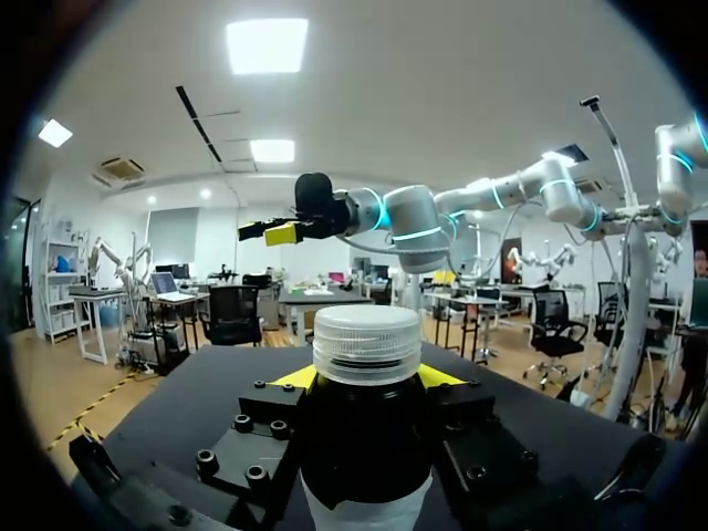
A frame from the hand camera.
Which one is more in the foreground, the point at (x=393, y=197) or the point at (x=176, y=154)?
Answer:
point at (x=393, y=197)
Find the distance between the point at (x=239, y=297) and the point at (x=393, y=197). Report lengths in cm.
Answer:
174
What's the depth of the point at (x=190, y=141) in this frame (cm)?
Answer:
170
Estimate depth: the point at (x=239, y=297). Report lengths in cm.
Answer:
175
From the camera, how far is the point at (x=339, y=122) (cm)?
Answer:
182
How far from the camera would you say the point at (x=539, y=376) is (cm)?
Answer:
183
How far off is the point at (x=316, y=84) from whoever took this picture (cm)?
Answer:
130
